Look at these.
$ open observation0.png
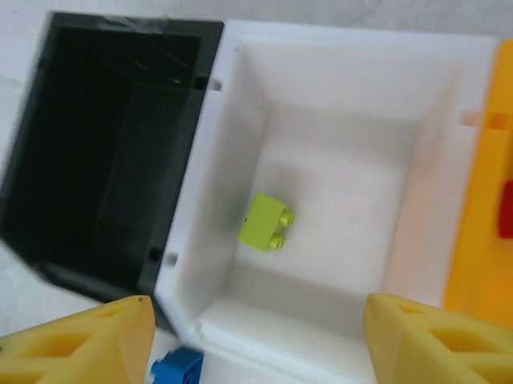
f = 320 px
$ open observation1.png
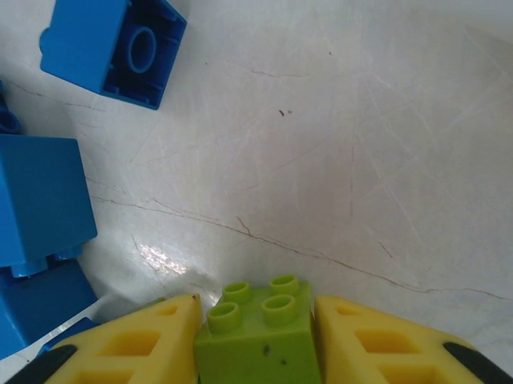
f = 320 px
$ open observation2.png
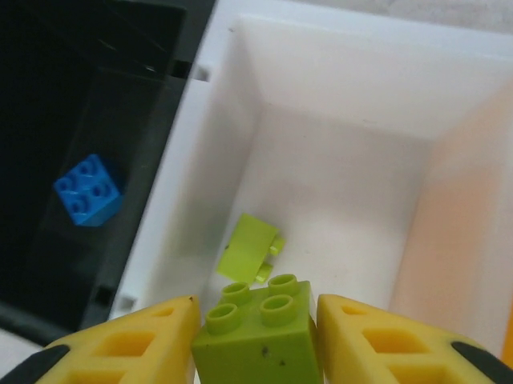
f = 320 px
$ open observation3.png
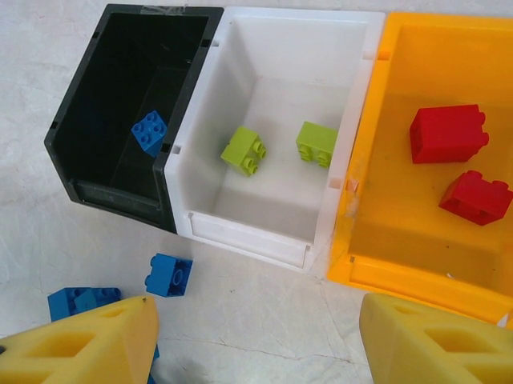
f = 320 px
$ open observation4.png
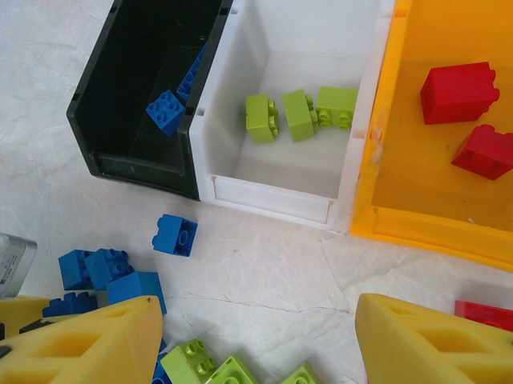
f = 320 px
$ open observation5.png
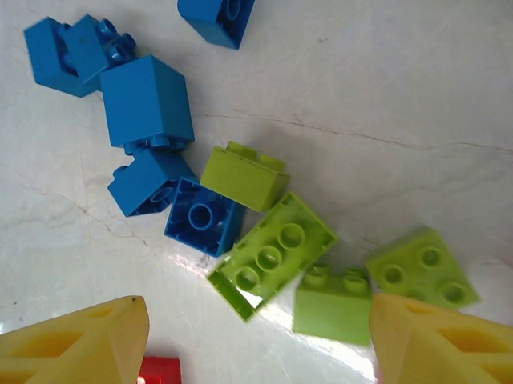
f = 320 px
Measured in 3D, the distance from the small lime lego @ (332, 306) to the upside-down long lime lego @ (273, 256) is 41 millimetres.
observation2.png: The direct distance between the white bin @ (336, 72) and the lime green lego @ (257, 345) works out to 115 millimetres.
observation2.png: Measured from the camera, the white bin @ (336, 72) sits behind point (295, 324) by 59 millimetres.
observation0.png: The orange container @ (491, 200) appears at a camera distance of 116 millimetres.
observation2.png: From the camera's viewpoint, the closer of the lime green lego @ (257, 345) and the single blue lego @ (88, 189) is the lime green lego.
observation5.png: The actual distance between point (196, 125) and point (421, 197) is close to 121 millimetres.
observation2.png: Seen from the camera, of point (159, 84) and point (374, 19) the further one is point (159, 84).
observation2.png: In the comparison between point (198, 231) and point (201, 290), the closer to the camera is point (198, 231).
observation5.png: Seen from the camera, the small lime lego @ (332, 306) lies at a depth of 127 millimetres.
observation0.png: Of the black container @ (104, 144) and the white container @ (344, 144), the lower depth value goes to the white container.
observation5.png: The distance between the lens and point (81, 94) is 195 millimetres.
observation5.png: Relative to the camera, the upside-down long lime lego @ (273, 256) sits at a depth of 158 millimetres.
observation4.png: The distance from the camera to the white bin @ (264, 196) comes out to 238 millimetres.
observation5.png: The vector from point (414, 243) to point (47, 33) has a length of 211 millimetres.
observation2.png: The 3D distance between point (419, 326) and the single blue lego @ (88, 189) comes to 172 millimetres.
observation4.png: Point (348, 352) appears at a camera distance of 233 millimetres.
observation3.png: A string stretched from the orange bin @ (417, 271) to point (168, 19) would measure 274 millimetres.
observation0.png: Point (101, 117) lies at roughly 231 millimetres from the camera.
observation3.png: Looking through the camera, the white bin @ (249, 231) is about 228 millimetres away.
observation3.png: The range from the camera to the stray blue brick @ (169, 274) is 250 millimetres.
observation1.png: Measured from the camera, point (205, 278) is 114 millimetres away.
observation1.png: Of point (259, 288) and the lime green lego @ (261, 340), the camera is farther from point (259, 288).
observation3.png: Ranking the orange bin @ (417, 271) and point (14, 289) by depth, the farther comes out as point (14, 289).
